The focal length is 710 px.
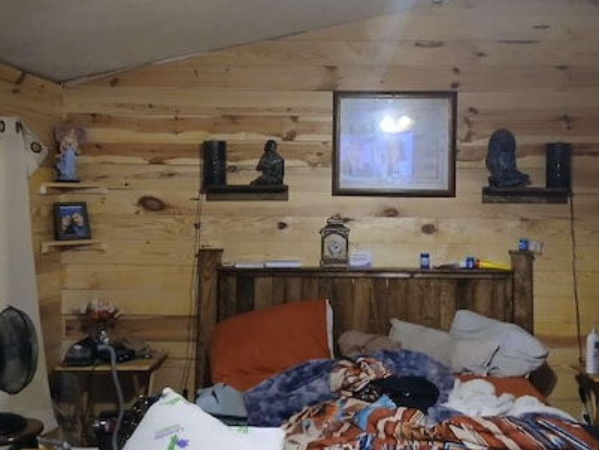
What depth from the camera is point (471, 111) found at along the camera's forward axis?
3.82 m

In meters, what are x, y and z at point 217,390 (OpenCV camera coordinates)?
(-0.36, 0.73, 3.22)

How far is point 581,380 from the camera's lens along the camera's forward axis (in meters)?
3.52

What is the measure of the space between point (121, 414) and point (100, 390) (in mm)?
496

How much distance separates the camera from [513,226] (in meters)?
3.81

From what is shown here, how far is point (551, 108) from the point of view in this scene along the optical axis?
12.4 ft

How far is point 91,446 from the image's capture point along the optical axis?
392cm

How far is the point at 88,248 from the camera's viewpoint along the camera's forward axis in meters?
4.04

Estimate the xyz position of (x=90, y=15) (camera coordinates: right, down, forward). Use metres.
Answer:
(-0.87, -0.87, 2.96)

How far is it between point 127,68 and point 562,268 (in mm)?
2640

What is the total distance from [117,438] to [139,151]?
4.92ft

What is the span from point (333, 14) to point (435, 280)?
4.96 feet

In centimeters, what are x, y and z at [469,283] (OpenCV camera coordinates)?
(92, 31, 377)

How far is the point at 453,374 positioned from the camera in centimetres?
334

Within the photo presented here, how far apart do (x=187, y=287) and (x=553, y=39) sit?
8.06 ft

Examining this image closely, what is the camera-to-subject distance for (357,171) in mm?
3872

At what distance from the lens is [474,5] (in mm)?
3826

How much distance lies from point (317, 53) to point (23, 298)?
1948mm
